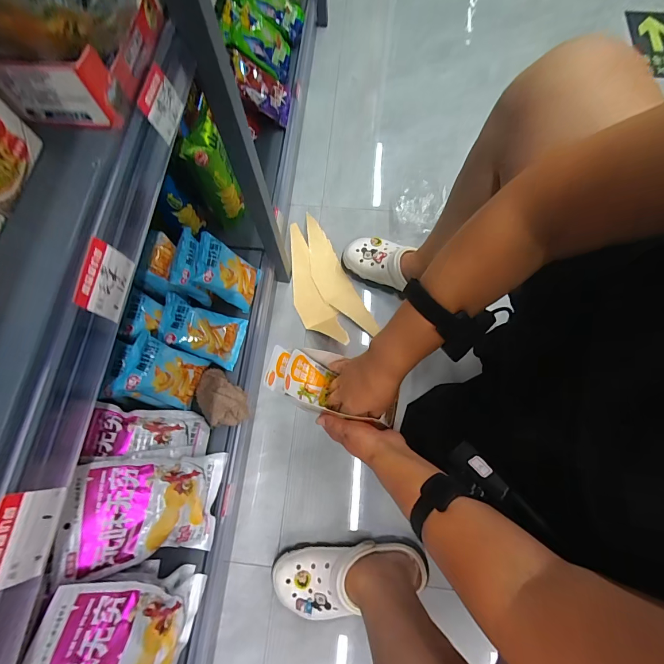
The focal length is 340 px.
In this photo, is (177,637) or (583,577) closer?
(583,577)

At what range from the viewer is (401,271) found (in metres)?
0.724

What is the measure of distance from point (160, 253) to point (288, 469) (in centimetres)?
46.3

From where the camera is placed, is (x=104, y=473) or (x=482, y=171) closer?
(x=482, y=171)

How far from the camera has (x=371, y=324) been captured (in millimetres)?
753

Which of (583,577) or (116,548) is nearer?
(583,577)

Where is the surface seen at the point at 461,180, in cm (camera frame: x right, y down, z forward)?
(18.7, -21.9, 49.8)

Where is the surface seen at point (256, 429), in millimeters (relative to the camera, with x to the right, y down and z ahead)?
(-153, 199, 698)

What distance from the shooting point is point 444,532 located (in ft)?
1.071

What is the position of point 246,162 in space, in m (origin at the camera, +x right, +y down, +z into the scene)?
(-0.117, -0.231, 0.469)

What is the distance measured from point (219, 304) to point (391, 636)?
559mm

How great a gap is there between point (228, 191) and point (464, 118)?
67.5cm

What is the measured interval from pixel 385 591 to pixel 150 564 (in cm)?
36.2

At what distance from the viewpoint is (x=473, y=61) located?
0.957 m

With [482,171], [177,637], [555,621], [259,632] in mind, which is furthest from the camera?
[259,632]

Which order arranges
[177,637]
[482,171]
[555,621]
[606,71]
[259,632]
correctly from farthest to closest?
[259,632]
[177,637]
[482,171]
[606,71]
[555,621]

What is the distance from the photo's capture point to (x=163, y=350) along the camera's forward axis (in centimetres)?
54.0

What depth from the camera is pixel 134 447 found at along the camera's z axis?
0.531 meters

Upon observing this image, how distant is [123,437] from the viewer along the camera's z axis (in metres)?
0.528

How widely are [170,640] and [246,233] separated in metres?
0.682

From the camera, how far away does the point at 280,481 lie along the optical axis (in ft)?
2.231

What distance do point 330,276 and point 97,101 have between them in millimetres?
580

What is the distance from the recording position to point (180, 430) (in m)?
0.568
